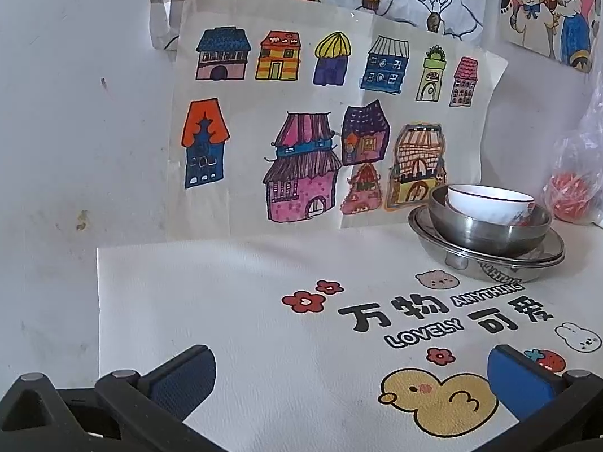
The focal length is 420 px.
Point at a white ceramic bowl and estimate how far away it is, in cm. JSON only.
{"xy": [491, 203], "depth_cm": 36.8}
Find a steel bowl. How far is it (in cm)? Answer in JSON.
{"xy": [488, 234], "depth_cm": 36.5}
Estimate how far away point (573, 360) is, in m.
0.27
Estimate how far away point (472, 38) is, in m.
0.45
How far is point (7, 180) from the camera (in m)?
0.28
